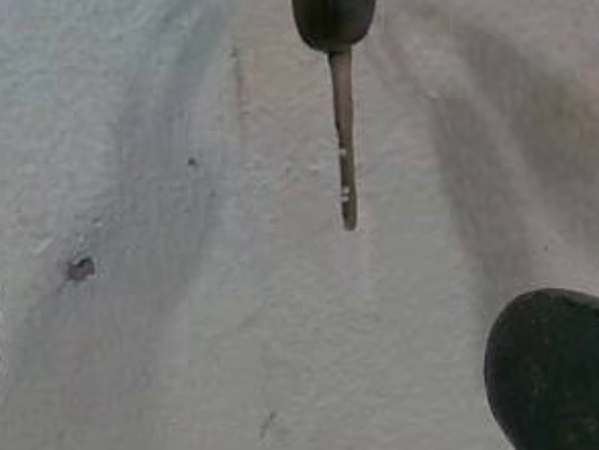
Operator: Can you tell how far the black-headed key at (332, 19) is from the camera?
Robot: approximately 20.9cm
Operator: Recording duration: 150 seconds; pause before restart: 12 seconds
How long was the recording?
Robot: The recording lasted 150 seconds.
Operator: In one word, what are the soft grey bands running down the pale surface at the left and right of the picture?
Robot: Shadows
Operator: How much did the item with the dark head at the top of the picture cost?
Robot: Can't tell from the photo
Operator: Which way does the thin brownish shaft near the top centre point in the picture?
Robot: Downwards
